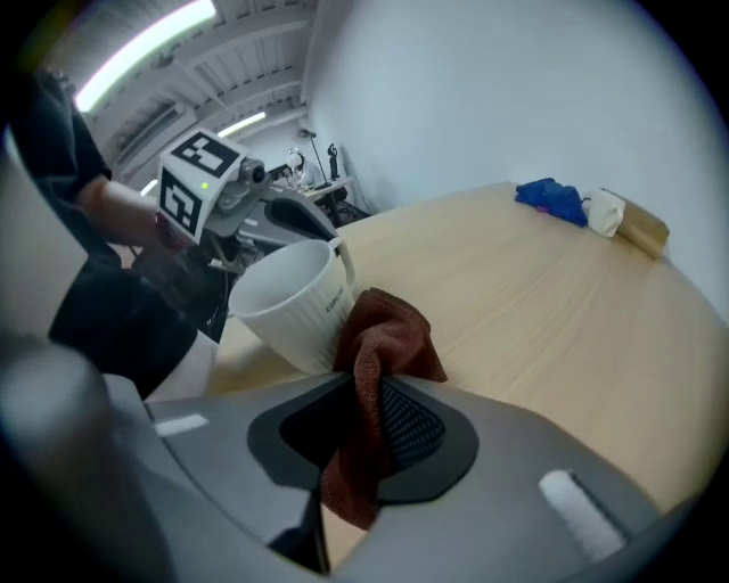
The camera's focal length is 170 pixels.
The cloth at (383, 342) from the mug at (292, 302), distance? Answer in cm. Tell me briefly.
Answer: Around 6.3 centimeters.
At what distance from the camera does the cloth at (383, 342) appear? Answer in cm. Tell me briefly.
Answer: It's 10.9 centimeters away.
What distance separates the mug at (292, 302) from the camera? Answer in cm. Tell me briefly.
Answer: Its depth is about 9.9 centimeters.
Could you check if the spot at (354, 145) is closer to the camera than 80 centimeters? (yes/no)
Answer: no
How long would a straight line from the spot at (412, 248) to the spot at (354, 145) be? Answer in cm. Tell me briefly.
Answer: I'd say 232.5 centimeters.
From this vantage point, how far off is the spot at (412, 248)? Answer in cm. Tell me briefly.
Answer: Roughly 28.8 centimeters.
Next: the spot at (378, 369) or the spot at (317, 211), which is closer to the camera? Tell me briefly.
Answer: That's the spot at (378, 369).
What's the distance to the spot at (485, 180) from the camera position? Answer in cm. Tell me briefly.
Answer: 68.5 centimeters.
